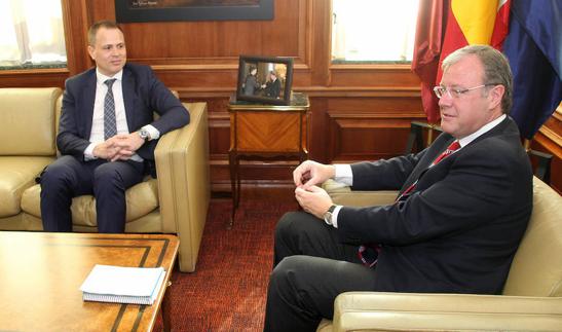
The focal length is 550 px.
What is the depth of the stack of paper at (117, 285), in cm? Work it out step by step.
Endpoints: (82, 283), (161, 287)
Physical span ~ 24.8 cm
Apparent span = sqrt((161 - 82)**2 + (287 - 283)**2) = 79 px
Distance = focal length * physical span / apparent span = 550 * 24.8 / 79 = 172.7 cm
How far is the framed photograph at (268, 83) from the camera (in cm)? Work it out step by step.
Endpoints: (237, 80), (292, 80)
Physical span ~ 30.5 cm
Apparent span = 292 - 237 = 55 px
Distance = focal length * physical span / apparent span = 550 * 30.5 / 55 = 305.0 cm
